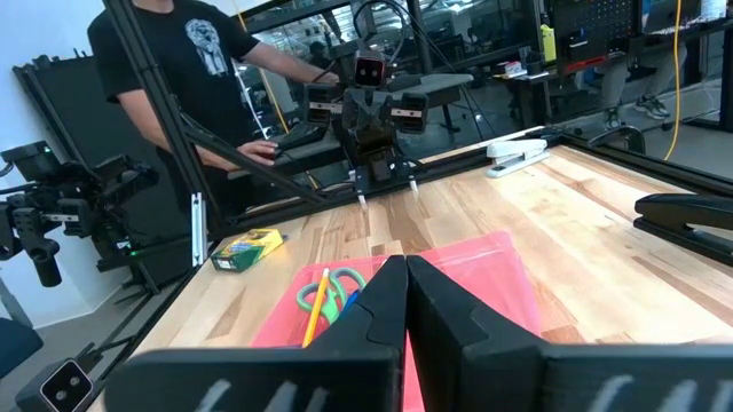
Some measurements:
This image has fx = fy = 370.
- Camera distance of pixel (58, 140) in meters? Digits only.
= 2.555
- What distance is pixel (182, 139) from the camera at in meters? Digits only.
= 0.700
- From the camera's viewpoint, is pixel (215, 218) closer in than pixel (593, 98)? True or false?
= True.
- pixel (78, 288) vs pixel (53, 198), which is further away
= pixel (78, 288)
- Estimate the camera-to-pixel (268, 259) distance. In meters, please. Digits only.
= 0.607
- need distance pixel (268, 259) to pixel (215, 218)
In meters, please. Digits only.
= 0.227
